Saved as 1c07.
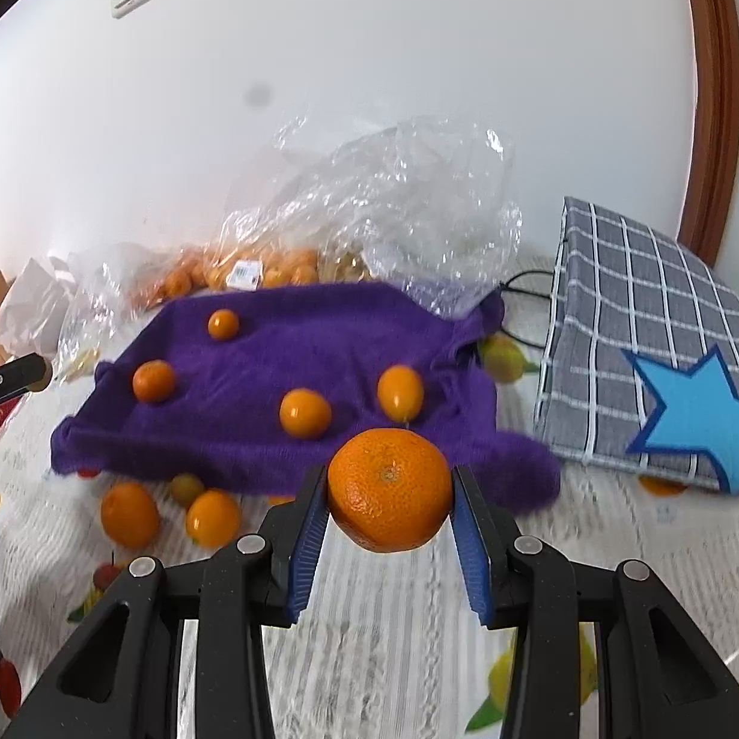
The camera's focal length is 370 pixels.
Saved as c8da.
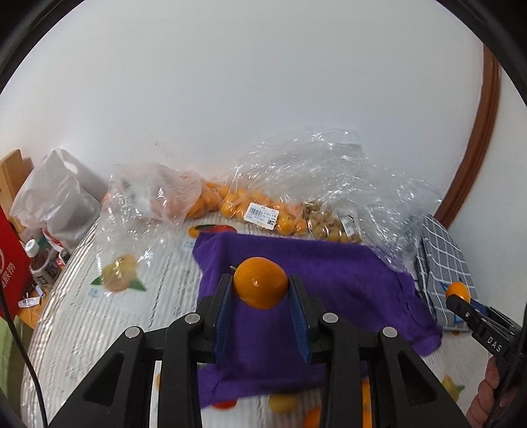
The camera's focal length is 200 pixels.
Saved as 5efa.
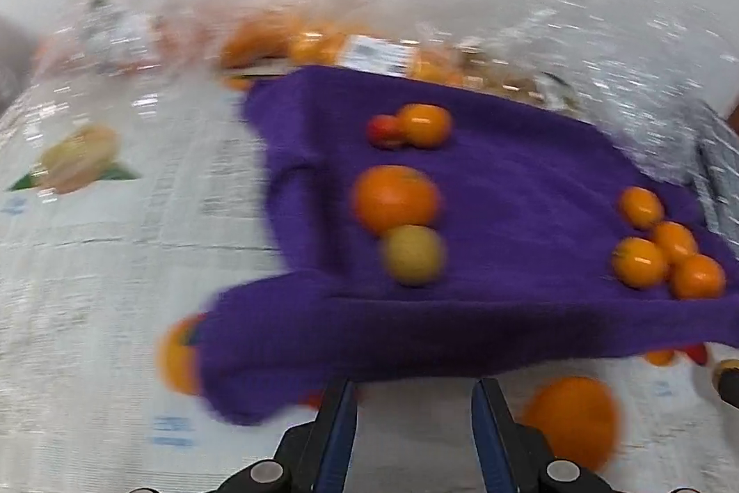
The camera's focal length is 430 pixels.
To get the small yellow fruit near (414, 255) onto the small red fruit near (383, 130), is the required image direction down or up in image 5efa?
Up
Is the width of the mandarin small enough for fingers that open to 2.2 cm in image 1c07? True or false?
False
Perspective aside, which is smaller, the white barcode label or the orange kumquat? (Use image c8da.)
The orange kumquat
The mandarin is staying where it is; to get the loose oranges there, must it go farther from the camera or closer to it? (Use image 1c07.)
Closer
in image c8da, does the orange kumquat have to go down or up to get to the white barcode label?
Up
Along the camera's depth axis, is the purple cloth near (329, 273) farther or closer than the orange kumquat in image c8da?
Farther
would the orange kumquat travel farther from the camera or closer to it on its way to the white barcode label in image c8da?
Farther
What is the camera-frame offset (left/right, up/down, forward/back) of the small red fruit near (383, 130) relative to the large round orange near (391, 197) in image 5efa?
Left by 0.9 cm, up by 5.8 cm, forward by 6.5 cm
